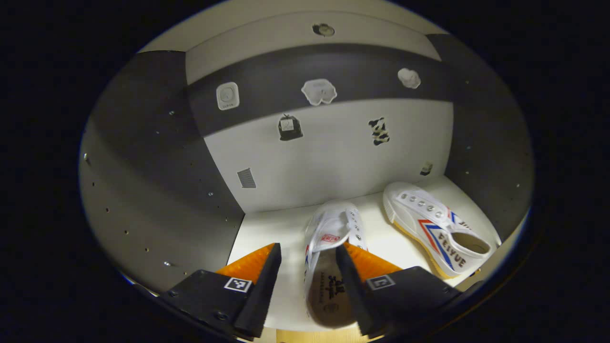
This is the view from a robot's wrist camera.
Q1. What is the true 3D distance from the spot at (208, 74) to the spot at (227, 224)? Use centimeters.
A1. ~29.2 centimeters

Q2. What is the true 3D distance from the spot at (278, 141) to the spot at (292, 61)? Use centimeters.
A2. ~13.9 centimeters

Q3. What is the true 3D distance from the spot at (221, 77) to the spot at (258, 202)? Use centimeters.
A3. ~26.4 centimeters

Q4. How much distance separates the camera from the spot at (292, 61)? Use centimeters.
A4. ~15.5 centimeters

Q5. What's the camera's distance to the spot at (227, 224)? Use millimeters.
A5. ~232 millimeters

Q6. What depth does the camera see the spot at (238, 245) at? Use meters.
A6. ~0.229 meters

